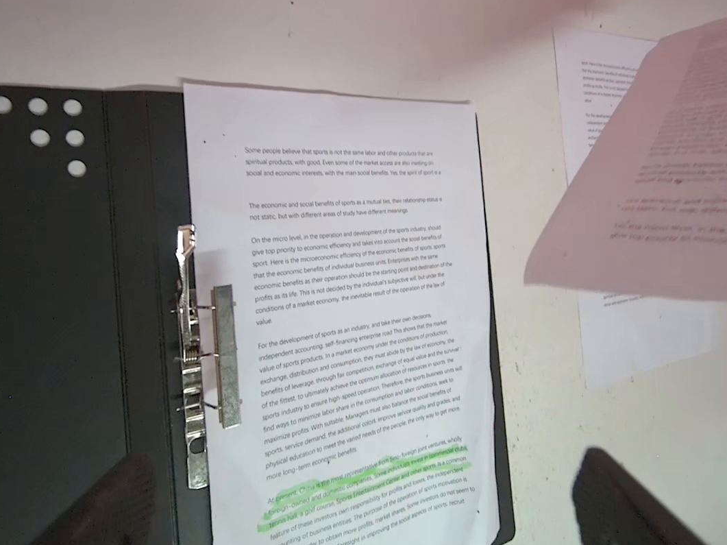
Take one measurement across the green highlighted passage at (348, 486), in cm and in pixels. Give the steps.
Actual size ≈ 14.4 cm
Opposite edges: (264, 513), (466, 450)
Apparent size = √((466 - 264)² + (513 - 450)²) = 212 px
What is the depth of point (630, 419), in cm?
41.3
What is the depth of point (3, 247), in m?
0.222
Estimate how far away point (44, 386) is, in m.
0.225
